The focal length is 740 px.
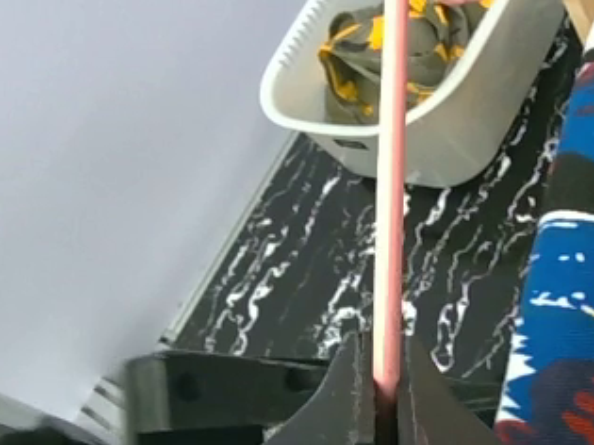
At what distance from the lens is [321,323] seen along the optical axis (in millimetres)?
828

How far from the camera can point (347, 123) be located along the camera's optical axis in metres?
0.90

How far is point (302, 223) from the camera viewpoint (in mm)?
942

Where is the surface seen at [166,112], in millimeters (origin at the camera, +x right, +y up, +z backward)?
(-169, 145, -1010)

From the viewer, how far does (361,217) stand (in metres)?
0.88

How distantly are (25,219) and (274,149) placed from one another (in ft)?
1.11

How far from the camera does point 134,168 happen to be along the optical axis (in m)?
1.00

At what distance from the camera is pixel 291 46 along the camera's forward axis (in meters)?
0.89

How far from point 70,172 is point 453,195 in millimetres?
467

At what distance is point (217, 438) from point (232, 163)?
899mm

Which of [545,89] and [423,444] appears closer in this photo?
[423,444]

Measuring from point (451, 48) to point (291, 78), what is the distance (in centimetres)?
23.6

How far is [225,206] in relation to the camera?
3.479 feet

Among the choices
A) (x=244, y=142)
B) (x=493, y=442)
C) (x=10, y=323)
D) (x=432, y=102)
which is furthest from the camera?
(x=244, y=142)

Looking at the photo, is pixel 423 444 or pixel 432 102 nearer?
pixel 423 444

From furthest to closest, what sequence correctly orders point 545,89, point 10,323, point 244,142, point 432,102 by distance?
point 244,142 > point 10,323 > point 545,89 > point 432,102

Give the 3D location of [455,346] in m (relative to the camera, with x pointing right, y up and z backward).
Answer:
(0.154, -0.120, -0.704)

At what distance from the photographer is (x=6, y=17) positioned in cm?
86.7

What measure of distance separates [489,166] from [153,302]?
509 mm

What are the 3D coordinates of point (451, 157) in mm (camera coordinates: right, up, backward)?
(163, 68, -765)

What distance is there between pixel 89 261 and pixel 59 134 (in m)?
0.16

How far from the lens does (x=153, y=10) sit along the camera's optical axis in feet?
3.19

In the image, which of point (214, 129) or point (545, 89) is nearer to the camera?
point (545, 89)
